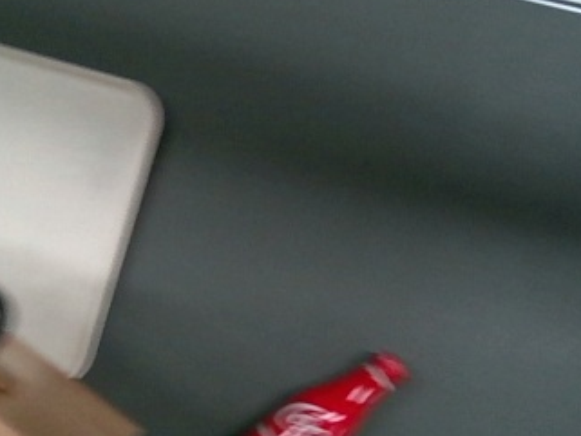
(1) Under 30 centimeters from the camera, pixel (149,8)? Write 1 for yes and 0 for no.
Solution: 0
(2) What distance separates pixel (368,152) from the camera?
Solution: 61.7 centimeters.
(3) camera to pixel (178,417) distance pls
Solution: 58.0 centimeters.
(4) Kindly provide the distance between pixel (576,277) and pixel (149,8).
Solution: 44.6 centimeters.
